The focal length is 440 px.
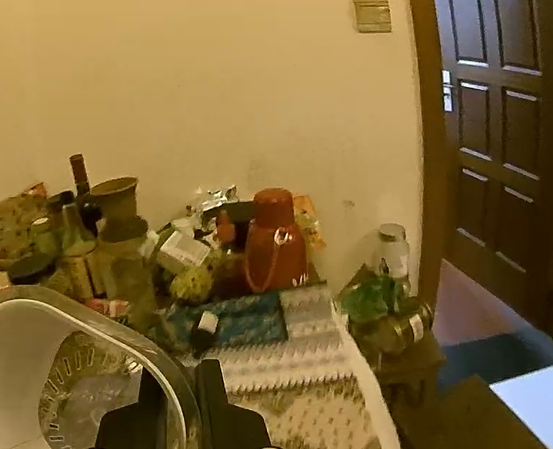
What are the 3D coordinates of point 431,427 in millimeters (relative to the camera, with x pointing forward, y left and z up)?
(774, -331, -386)

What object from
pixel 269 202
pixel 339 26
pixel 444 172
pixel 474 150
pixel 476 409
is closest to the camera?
pixel 269 202

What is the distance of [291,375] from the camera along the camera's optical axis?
58.4 centimetres

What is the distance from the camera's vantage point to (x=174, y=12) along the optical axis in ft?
2.733

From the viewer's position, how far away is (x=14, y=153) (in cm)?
87.4

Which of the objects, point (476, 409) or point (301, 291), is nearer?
point (301, 291)

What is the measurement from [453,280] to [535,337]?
0.552 m

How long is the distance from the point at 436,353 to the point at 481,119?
1227 millimetres

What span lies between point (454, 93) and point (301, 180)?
1.295 meters

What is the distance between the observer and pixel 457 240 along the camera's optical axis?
2.116m

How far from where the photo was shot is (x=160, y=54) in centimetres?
86.2

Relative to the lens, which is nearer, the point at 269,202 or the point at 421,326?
the point at 269,202

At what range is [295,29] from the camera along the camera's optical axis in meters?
0.887

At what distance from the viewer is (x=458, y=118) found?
191.3 cm

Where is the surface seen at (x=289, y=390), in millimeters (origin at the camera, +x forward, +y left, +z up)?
(556, -23, -219)

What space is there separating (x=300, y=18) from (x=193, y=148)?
0.376m

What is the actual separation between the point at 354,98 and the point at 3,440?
3.145 ft

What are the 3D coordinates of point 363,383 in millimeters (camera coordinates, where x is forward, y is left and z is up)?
(557, -124, -208)

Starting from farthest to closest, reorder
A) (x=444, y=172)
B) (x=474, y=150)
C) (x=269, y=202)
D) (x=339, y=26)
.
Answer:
1. (x=474, y=150)
2. (x=444, y=172)
3. (x=339, y=26)
4. (x=269, y=202)

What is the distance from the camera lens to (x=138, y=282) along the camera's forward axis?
0.733 meters

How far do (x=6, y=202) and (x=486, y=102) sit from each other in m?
1.823

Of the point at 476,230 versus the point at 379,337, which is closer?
the point at 379,337

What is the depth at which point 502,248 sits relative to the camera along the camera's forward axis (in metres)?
1.811
